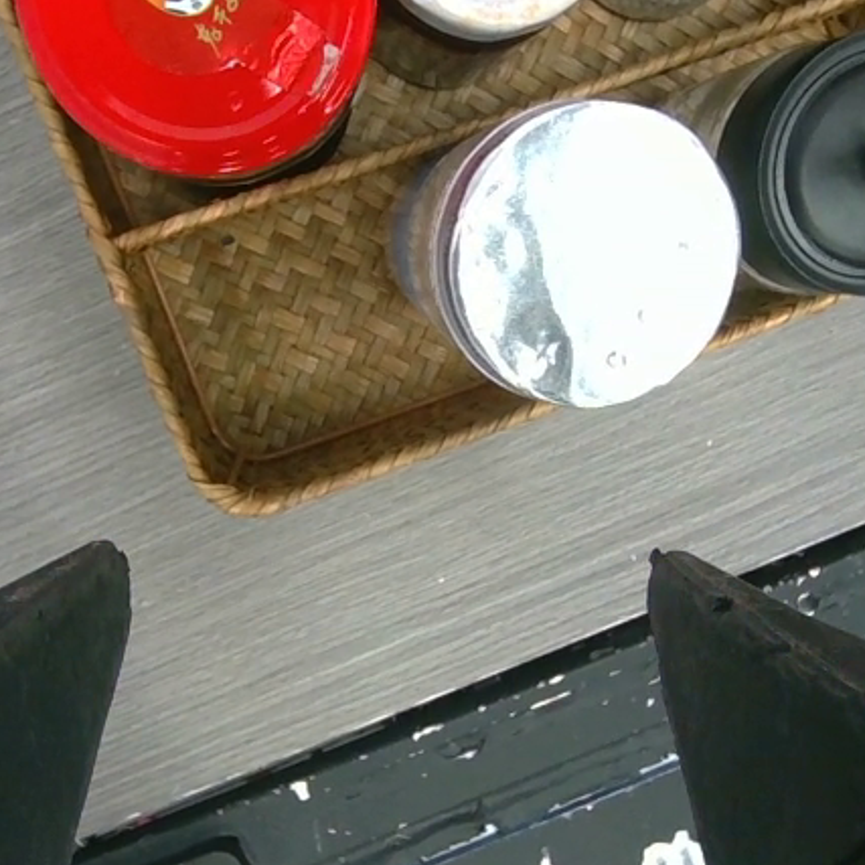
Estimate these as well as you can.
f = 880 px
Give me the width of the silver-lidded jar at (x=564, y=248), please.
5.7 cm.
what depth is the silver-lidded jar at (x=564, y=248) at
16.0 cm.
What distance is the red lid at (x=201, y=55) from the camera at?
15.9 cm.
